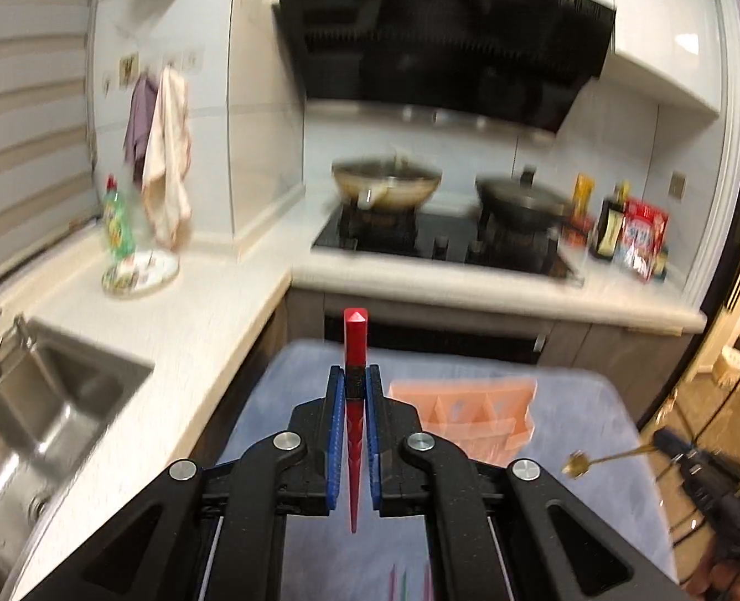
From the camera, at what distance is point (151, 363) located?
0.463m

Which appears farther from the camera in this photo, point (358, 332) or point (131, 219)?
point (131, 219)

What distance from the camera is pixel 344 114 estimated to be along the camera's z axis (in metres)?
1.100

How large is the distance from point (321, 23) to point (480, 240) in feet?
2.600

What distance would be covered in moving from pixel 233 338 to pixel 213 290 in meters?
0.175

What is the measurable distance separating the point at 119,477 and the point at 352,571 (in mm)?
300

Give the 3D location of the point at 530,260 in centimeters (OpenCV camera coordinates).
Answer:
(47.2, -11.2, 91.7)

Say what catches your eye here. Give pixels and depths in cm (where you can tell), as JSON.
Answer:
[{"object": "red chopstick", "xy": [355, 337]}, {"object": "thin golden utensil", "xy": [608, 460], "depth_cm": 42.9}, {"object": "steel sink", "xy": [16, 425]}, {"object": "plate", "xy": [140, 270], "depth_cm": 67.9}]

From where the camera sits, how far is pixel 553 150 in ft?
3.512

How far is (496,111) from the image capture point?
0.958 m

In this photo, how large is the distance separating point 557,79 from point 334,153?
841 mm

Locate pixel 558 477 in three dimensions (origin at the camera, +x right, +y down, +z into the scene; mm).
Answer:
(292, 275, 414)

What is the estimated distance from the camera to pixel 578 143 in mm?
1036

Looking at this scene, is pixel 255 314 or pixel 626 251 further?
pixel 626 251

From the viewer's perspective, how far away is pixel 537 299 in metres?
0.749

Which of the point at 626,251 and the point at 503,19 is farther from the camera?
the point at 626,251

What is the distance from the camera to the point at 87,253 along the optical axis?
692 mm

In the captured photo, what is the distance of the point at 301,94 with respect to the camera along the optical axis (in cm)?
103.2
